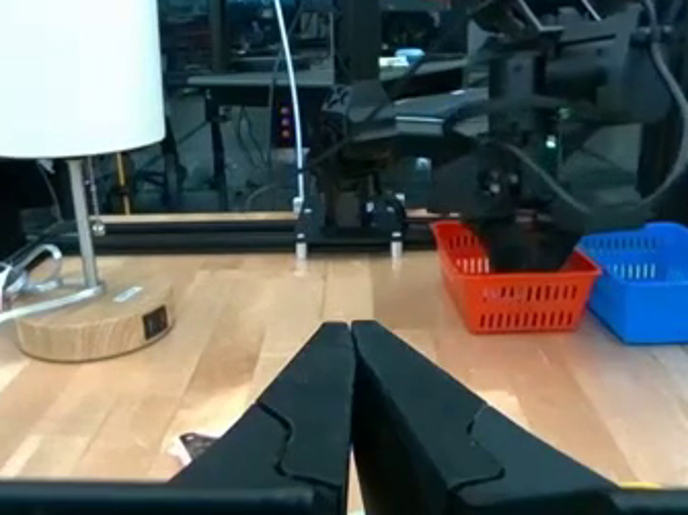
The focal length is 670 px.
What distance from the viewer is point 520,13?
1.673ft

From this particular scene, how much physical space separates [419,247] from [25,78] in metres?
0.470

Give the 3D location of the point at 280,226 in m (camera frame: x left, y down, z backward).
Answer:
(0.080, -0.039, -0.816)

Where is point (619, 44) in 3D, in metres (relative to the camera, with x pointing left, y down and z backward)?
(-0.189, -0.148, -0.472)

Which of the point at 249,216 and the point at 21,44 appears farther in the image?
the point at 249,216

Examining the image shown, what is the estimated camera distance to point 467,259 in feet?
2.149

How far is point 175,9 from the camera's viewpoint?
269.3 centimetres

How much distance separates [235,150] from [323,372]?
2.671 metres

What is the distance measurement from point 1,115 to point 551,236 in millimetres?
431

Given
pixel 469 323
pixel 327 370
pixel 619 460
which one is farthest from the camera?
pixel 469 323

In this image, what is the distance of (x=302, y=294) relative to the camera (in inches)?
25.66

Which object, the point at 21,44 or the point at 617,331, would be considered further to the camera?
the point at 617,331

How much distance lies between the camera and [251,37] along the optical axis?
244.2 centimetres

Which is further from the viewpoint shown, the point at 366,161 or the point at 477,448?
the point at 366,161

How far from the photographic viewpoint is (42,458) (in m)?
0.405

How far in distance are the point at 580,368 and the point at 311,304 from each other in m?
0.240

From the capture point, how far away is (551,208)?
52.5cm

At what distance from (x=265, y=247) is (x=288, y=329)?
0.218 meters

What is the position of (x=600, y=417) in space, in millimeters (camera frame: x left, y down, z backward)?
(-164, 103, -449)

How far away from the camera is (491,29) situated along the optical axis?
54.0 centimetres

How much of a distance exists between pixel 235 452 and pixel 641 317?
53.9 cm

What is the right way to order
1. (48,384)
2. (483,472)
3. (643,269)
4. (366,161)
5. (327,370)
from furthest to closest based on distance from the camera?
(366,161), (643,269), (48,384), (327,370), (483,472)

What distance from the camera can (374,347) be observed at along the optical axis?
0.094 meters
